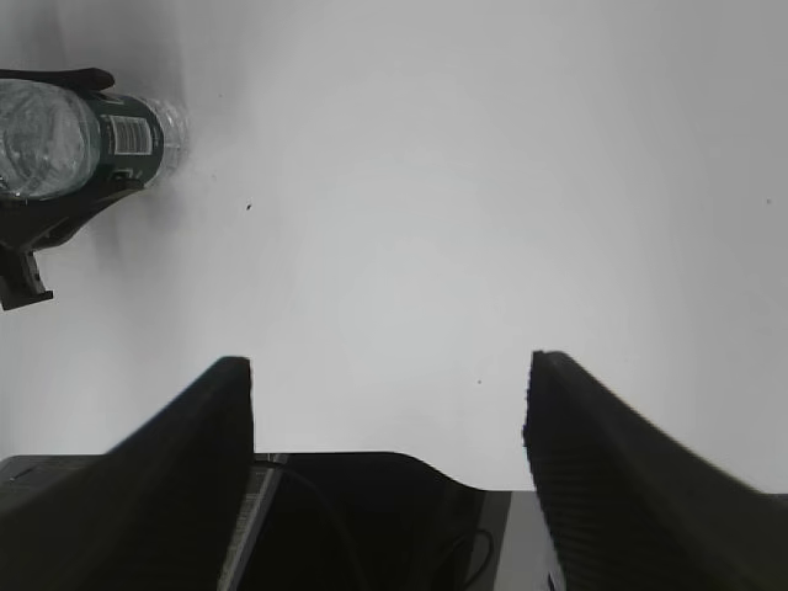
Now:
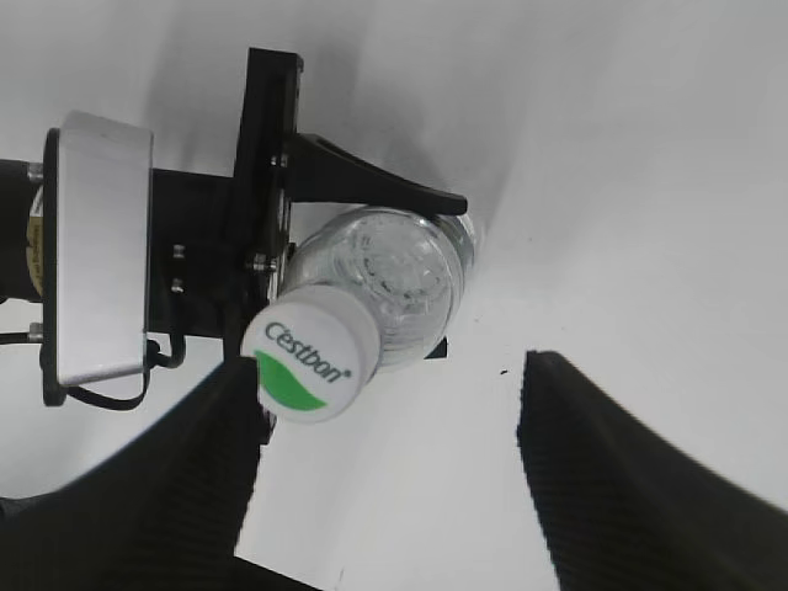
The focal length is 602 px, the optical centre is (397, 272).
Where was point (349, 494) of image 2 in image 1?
[205, 324]
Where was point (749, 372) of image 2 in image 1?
[418, 73]
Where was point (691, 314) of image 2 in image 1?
[359, 51]
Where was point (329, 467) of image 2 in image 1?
[183, 309]
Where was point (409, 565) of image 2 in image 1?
[270, 362]
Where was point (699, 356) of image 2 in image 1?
[380, 80]
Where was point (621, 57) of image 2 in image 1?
out of view
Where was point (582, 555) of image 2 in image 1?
on the gripper
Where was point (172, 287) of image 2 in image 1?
out of view
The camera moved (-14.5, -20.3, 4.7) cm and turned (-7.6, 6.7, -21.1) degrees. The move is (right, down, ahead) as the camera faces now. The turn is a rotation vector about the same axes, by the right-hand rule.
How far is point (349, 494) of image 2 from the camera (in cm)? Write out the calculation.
Same point in image 1: (205, 324)
Lens distortion: small
Without the rotation = (205, 324) rotated by (7.6, -6.7, 21.1) degrees = (133, 157)
Disparity in y = 157 - 494 = -337 px
Pixels from centre = 157 - 272 = -115 px
Depth = (focal length · move down - pixels from centre · move ahead) / disparity = (602 · (-20.3) - (-115) · 4.7) / (-337) = (-12220.6 - (-540.5)) / (-337) = -11680.1 / (-337) = 34.7 cm
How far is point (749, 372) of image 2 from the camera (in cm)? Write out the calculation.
Same point in image 1: (418, 73)
Lens distortion: small
Without the rotation = (418, 73) rotated by (7.6, -6.7, 21.1) degrees = (437, -8)
Disparity in y = -8 - 372 = -380 px
Pixels from centre = -8 - 272 = -280 px
Depth = (focal length · move down - pixels from centre · move ahead) / disparity = (602 · (-20.3) - (-280) · 4.7) / (-380) = (-12220.6 - (-1316)) / (-380) = -10904.6 / (-380) = 28.7 cm
